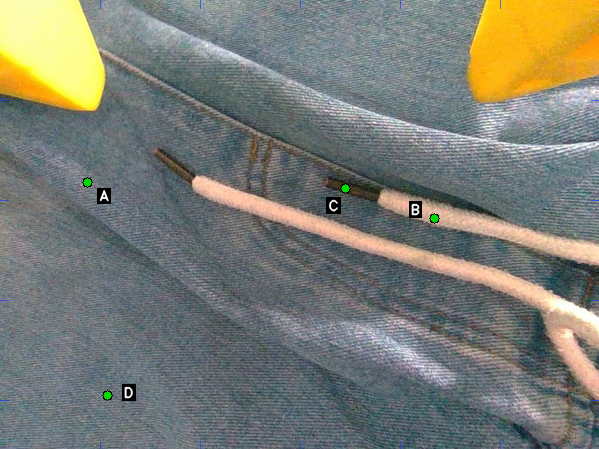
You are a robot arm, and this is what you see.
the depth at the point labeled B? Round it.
~5 in
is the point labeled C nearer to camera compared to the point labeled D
yes
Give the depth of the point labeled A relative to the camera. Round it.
~7 in
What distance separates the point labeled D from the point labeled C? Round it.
~6 in
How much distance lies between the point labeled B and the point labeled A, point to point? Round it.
~6 in
